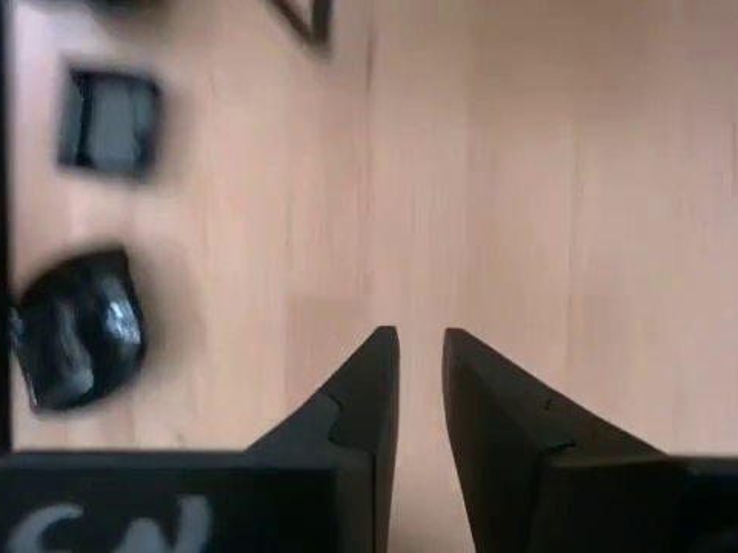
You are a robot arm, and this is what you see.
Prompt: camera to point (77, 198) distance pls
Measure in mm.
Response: 297 mm.

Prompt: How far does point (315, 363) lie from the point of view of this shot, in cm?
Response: 26 cm.

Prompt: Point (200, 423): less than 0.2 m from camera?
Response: Nope.

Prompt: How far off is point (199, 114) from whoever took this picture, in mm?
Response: 275 mm.

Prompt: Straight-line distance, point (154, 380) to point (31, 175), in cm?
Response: 15 cm.

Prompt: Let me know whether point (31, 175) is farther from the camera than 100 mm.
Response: Yep.

